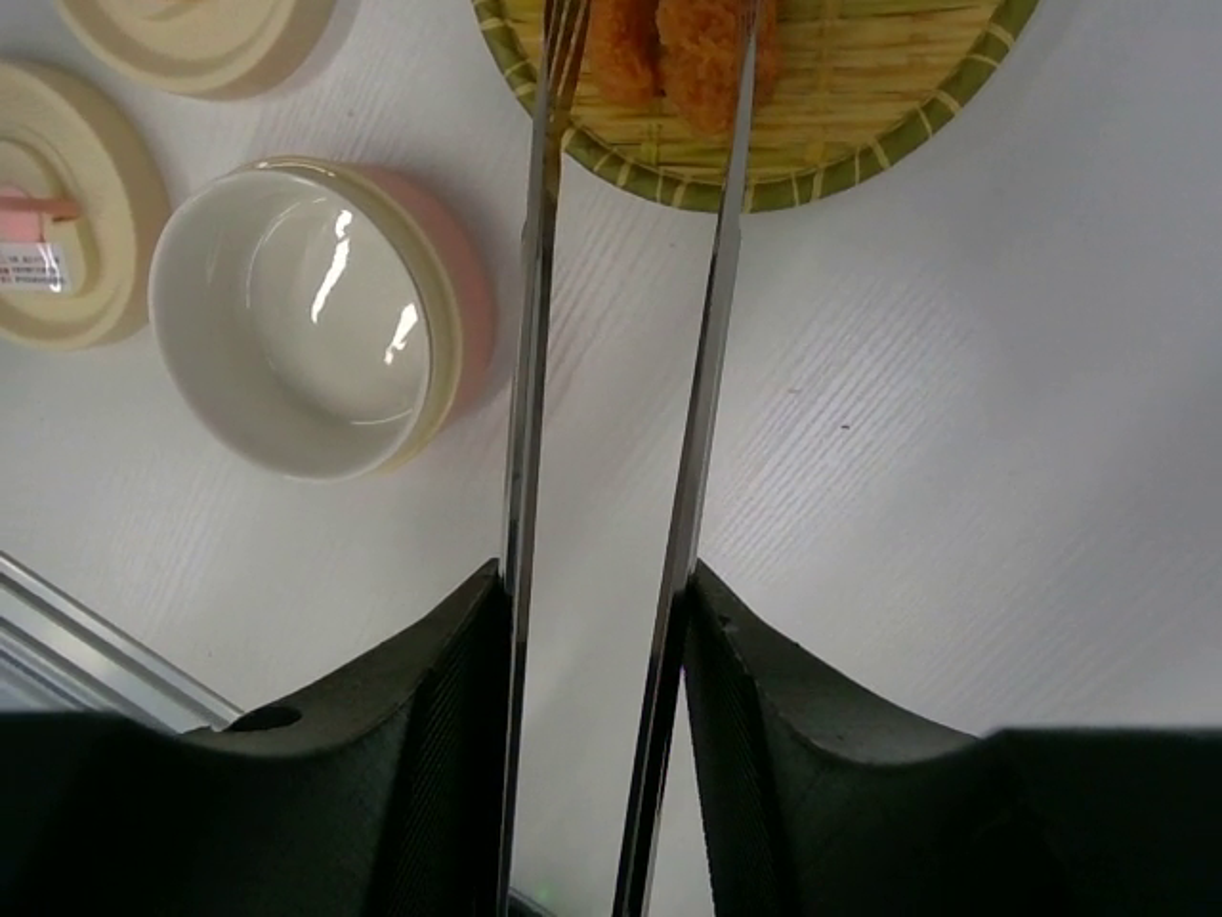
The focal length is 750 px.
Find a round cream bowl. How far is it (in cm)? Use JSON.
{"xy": [325, 316], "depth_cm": 30.1}
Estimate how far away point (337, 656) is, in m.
0.379
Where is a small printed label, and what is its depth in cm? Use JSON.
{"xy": [31, 266], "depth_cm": 31.2}
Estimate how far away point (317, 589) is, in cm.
36.5
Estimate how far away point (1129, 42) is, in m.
0.225
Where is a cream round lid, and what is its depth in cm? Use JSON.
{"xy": [214, 48], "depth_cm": 27.0}
